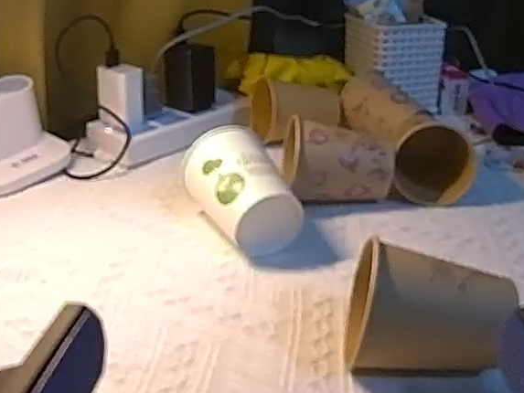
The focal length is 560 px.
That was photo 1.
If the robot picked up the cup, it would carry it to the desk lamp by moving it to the left in the frame.
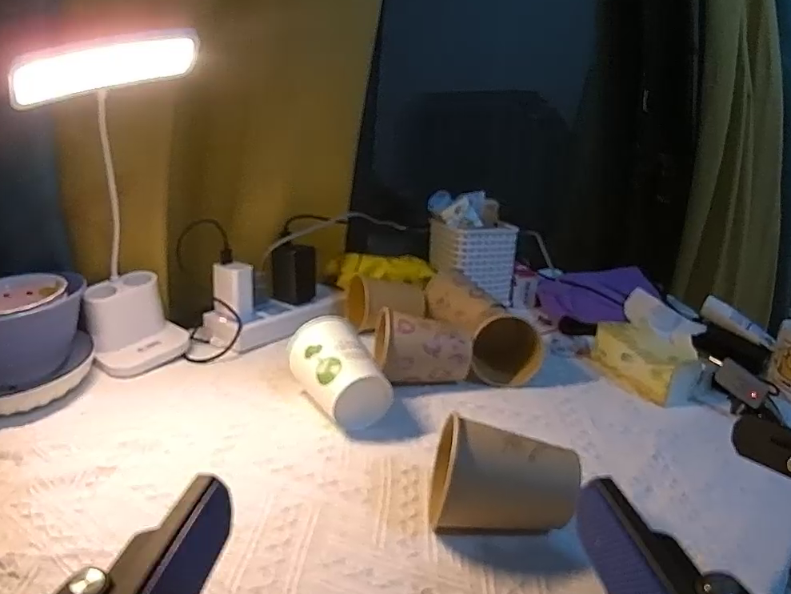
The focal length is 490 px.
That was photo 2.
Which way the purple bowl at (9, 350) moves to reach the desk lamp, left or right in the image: right.
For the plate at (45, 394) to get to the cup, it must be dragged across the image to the right.
